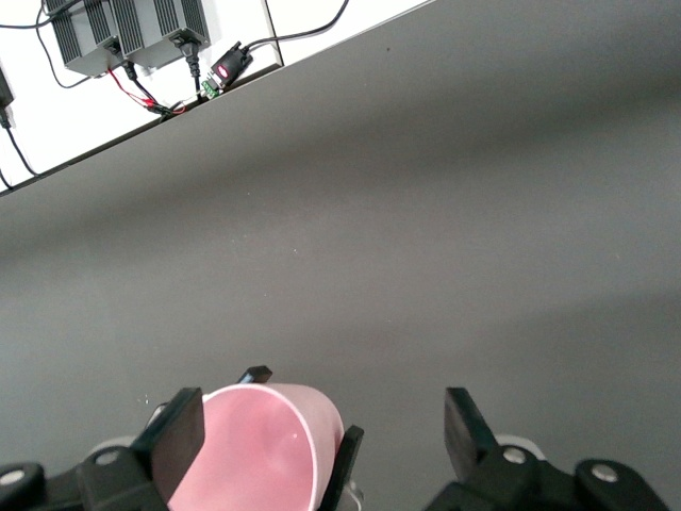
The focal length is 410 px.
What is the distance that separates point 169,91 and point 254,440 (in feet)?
1.873

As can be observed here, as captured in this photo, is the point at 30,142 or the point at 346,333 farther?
the point at 30,142

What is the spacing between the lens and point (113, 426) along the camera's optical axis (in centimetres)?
73.8

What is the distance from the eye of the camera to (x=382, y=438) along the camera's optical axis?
0.567 meters

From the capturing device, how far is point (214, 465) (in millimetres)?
204

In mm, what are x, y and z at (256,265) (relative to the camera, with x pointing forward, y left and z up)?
(602, 126, -12)

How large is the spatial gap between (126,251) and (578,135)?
675 millimetres

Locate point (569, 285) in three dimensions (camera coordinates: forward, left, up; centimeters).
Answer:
(47.0, -26.0, -3.3)

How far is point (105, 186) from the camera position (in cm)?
68.1

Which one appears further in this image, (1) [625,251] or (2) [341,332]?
(2) [341,332]

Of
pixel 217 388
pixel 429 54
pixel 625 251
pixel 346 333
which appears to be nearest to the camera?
pixel 625 251

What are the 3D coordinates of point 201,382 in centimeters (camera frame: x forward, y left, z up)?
(66.1, 22.9, -20.2)

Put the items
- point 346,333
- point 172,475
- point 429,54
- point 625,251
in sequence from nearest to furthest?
point 172,475
point 625,251
point 429,54
point 346,333

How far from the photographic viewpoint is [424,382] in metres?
0.539

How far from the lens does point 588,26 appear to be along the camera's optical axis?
0.437 meters

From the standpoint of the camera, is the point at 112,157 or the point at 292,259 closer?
the point at 292,259

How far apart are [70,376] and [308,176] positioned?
602 millimetres

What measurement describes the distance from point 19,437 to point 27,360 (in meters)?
0.171

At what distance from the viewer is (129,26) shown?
1.898 feet

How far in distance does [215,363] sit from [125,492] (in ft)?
1.933

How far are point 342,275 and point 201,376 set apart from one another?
298 mm

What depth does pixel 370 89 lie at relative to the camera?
1.708 ft

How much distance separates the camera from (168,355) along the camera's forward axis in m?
0.677
